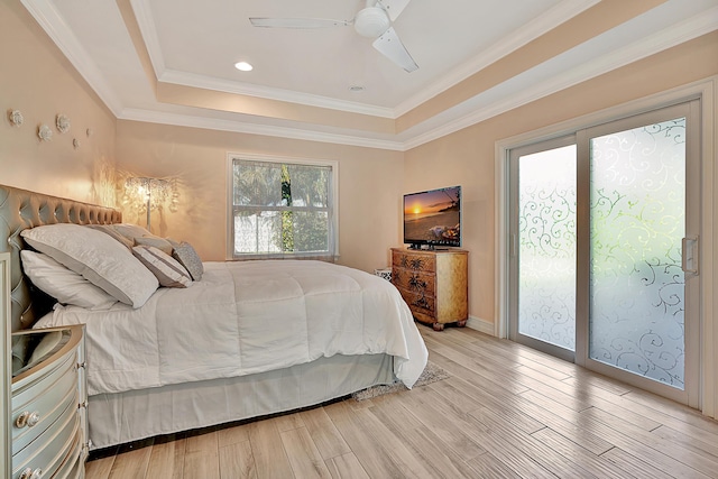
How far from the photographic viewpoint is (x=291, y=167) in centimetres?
433

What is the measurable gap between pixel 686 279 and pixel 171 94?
4.60 m

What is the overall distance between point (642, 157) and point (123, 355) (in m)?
3.48

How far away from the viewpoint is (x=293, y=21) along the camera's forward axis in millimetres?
2105

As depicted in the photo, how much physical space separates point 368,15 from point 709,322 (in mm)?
2881

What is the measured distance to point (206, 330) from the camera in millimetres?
1708

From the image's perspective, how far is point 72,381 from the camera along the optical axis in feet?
3.46

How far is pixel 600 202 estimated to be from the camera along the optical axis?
2.59 metres

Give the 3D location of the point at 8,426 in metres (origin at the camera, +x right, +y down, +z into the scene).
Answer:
(-0.73, 0.39, 0.67)

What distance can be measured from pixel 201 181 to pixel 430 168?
116 inches

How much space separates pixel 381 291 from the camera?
218 centimetres

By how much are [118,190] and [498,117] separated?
4.19 m

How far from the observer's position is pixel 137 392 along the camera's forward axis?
1655mm

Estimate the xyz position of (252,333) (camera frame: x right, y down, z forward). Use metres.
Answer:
(-0.59, 0.53, 1.80)

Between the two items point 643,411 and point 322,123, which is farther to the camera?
point 322,123

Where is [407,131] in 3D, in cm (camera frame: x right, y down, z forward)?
(66, -145, 434)

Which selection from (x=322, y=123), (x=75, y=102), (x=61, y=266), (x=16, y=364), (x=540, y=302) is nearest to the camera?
(x=16, y=364)

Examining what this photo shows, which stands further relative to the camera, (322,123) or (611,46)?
(322,123)

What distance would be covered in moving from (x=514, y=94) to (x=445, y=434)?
9.99ft

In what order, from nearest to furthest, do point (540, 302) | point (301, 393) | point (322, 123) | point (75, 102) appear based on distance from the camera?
point (301, 393) < point (75, 102) < point (540, 302) < point (322, 123)

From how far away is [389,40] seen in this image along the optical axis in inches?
90.5

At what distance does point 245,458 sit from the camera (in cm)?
162

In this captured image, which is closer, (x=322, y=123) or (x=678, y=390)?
(x=678, y=390)
